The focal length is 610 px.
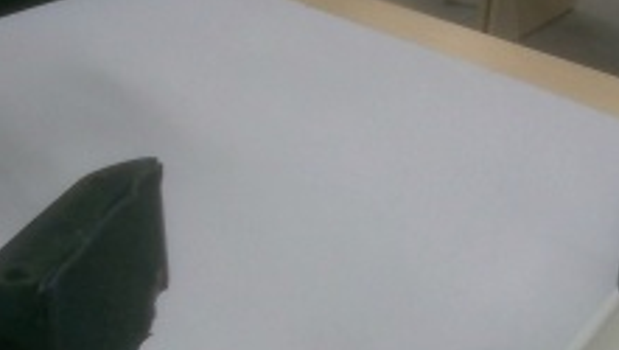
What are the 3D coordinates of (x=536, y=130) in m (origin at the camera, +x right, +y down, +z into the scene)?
(0.151, -0.030, 0.395)

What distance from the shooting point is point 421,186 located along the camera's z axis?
351 millimetres

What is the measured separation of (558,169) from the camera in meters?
0.359

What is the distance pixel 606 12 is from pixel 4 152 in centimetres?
222.3

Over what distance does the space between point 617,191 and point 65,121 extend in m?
0.356

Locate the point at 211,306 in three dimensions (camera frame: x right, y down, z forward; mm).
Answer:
(-45, 61, 286)

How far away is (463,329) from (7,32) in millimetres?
476

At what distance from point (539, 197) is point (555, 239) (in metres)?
0.035

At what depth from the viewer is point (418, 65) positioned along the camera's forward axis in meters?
0.473

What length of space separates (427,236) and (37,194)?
22.3 centimetres

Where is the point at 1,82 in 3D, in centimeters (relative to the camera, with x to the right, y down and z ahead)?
(-23.3, -7.1, 46.9)

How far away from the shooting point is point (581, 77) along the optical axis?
0.489 meters

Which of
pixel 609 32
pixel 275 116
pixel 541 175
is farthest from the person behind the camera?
pixel 609 32

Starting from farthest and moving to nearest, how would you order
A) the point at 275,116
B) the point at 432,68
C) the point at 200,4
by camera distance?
the point at 200,4 → the point at 432,68 → the point at 275,116

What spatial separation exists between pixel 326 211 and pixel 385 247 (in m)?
0.042

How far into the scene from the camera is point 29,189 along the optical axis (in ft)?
1.197

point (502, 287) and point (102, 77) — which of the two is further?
point (102, 77)

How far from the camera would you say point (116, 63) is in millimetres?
490

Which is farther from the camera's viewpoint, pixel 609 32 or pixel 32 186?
pixel 609 32

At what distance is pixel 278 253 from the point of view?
31.3cm

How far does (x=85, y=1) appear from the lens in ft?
1.953

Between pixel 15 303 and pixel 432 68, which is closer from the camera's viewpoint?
pixel 15 303

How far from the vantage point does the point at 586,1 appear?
220.2 cm
